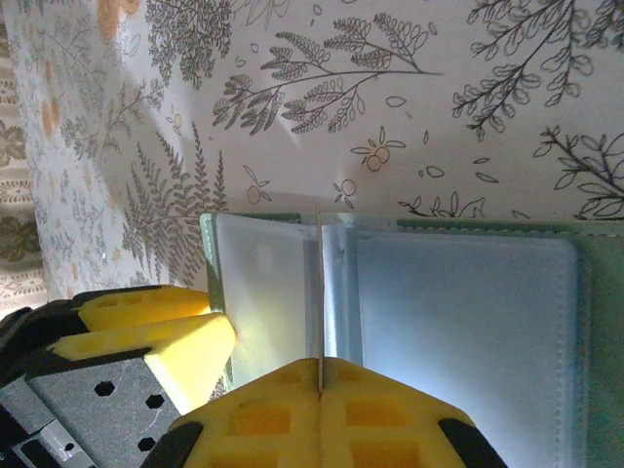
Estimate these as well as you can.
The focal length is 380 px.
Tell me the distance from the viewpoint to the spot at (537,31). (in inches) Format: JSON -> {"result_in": 3.2}
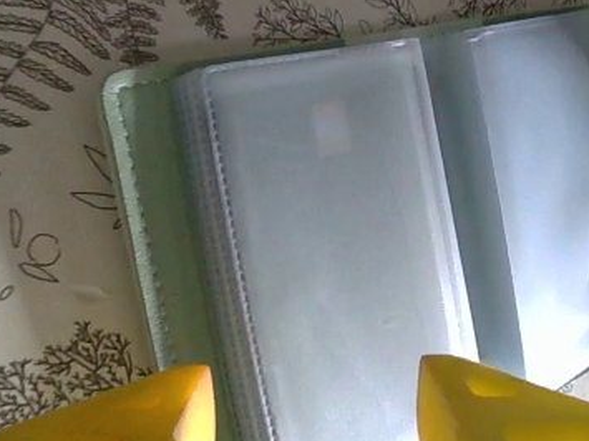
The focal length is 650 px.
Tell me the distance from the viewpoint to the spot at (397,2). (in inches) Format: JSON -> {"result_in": 6.2}
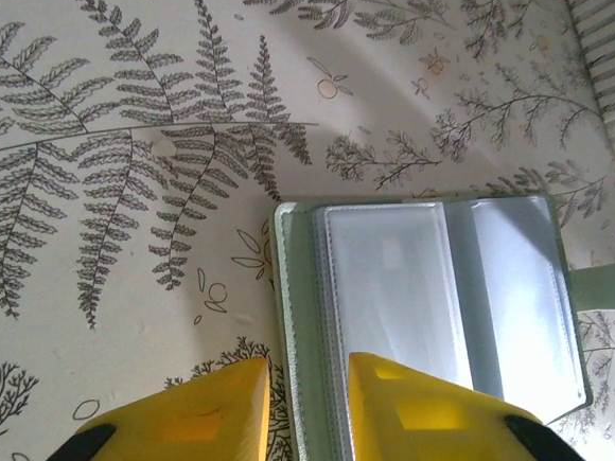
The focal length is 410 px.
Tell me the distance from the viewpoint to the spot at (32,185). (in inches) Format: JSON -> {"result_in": 4.2}
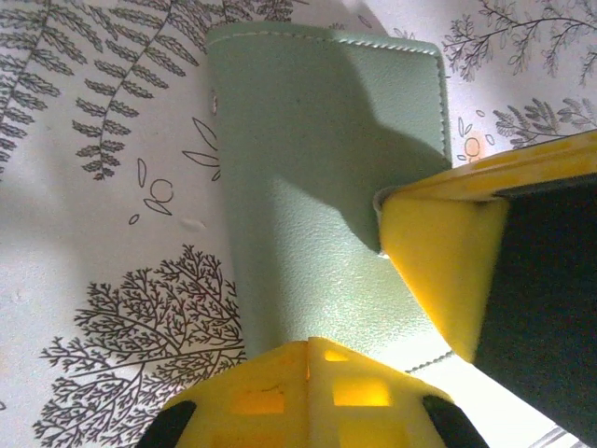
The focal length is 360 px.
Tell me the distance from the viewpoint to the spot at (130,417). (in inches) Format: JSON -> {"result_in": 3.6}
